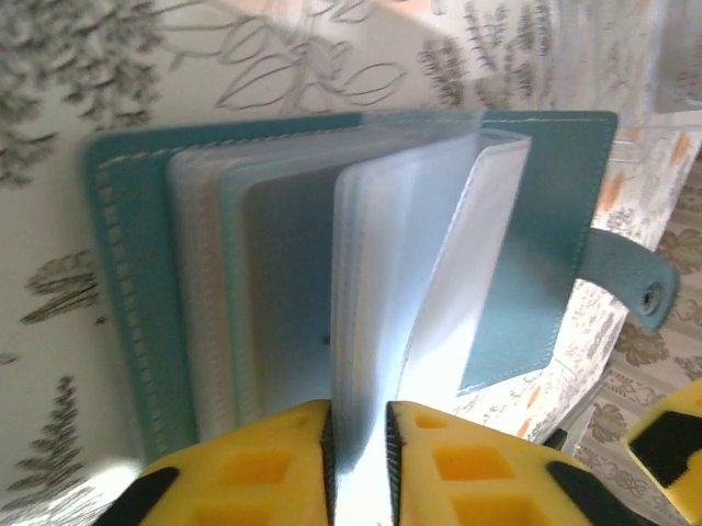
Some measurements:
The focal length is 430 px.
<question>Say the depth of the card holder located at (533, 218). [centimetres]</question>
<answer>13.6 centimetres.</answer>
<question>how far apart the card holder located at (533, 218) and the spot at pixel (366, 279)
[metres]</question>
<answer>0.080 metres.</answer>
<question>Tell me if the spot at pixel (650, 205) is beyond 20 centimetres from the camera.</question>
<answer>Yes.</answer>
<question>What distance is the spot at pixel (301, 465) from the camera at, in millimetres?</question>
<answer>65 millimetres.</answer>
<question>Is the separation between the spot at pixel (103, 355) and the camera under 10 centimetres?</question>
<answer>Yes.</answer>
